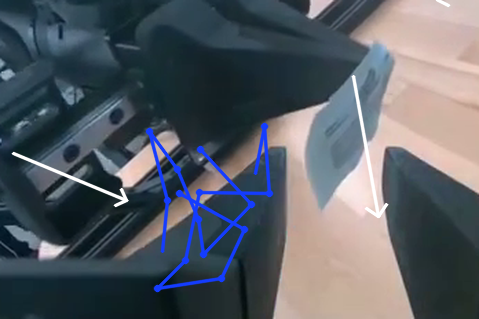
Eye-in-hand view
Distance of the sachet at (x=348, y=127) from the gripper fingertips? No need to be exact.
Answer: My estimate: 4 cm.
